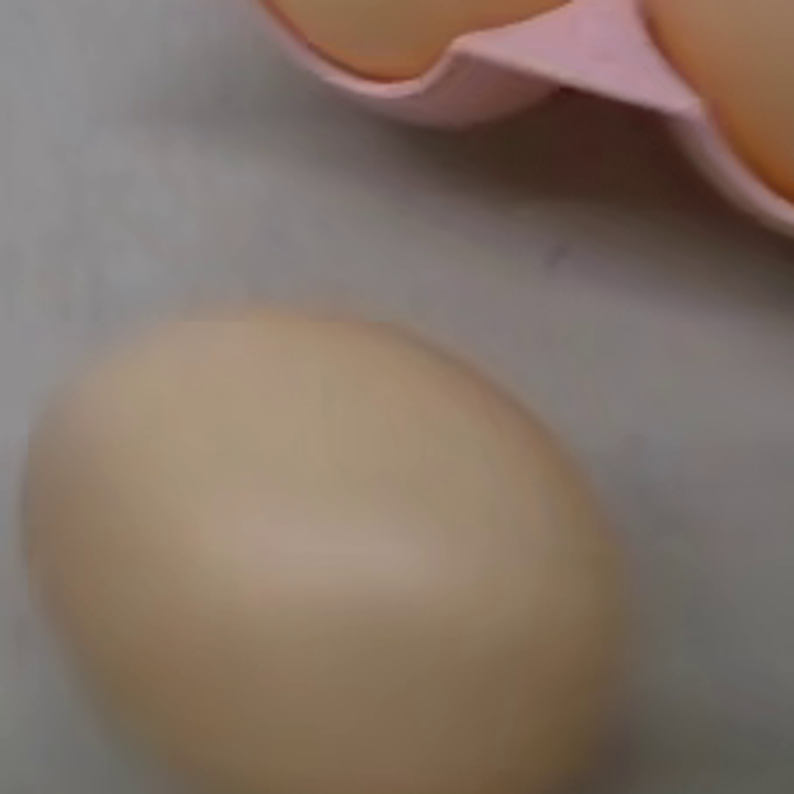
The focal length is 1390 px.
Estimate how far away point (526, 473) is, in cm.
9.9
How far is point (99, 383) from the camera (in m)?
0.112
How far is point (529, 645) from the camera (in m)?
0.096
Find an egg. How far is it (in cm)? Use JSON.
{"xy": [327, 564], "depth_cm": 9.6}
